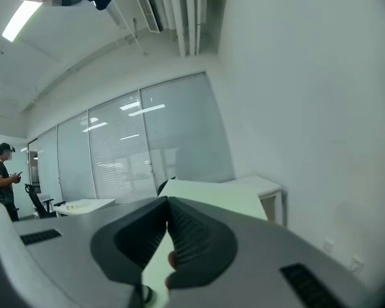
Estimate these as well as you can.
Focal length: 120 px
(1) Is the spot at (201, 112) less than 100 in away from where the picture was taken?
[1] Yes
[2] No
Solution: [1]
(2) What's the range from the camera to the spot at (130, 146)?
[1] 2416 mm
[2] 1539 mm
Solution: [2]
